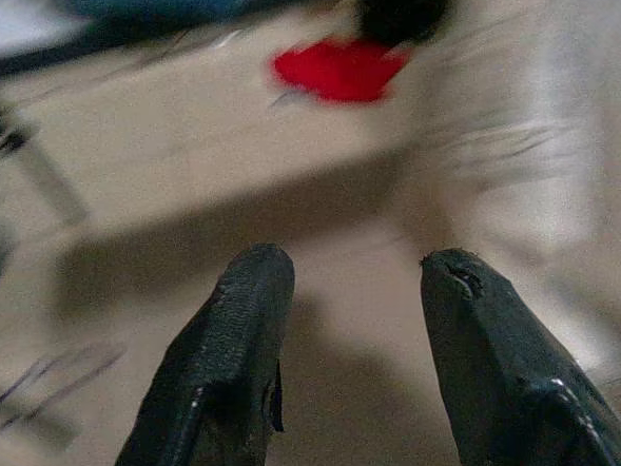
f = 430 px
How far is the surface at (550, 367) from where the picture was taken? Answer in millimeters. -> Approximately 60 millimeters.
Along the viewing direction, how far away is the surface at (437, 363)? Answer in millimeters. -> Approximately 87 millimeters.
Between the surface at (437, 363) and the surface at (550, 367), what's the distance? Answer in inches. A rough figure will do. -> Approximately 1 inch.
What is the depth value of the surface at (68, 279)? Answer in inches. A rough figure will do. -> Approximately 37 inches.
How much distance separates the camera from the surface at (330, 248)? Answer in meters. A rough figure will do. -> Approximately 0.92 meters.
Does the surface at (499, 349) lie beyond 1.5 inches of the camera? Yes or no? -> Yes.
